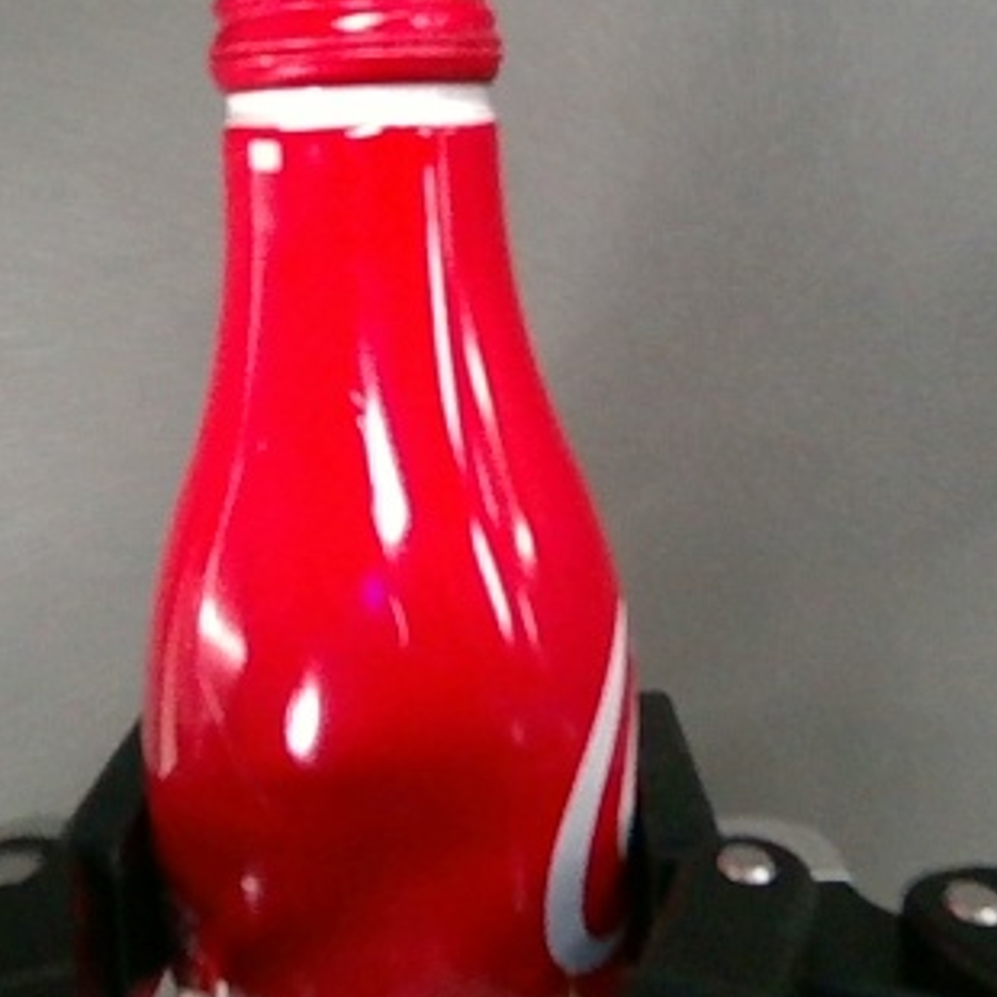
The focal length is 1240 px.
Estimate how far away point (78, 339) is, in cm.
22.4
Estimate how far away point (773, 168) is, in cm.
21.8
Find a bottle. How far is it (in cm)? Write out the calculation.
Pixel: (390, 741)
Opposite edges: (184, 492), (586, 492)
Apparent size = 586 - 184 = 402 px
Real size: about 3.9 cm
Depth = focal length * real size / apparent size = 1240 * 3.9 / 402 = 12.0 cm
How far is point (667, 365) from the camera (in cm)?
22.2
